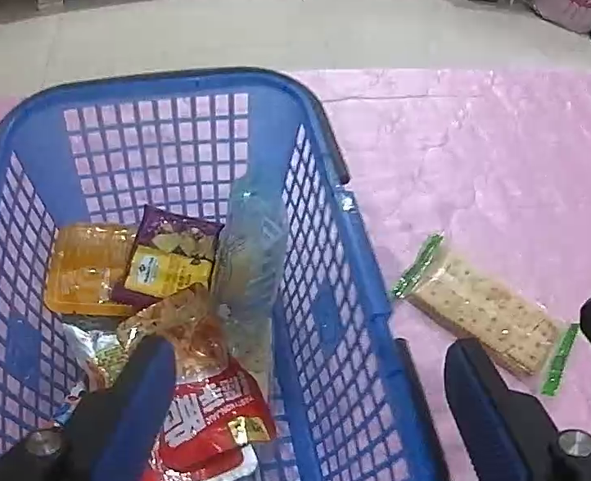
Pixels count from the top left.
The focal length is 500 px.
Q: Please tell me the depth of the spot at (57,68) as seen from the camera. Report lengths in inches.
A: 45
Q: Please tell me the depth of the spot at (438,138) as seen from the camera. Report lengths in inches.
A: 17
Q: Please tell me the depth of the spot at (256,412) as seen from the camera. Report lengths in inches.
A: 9
Q: Please tell me the depth of the spot at (268,452) as seen from the camera. Report lengths in inches.
A: 10
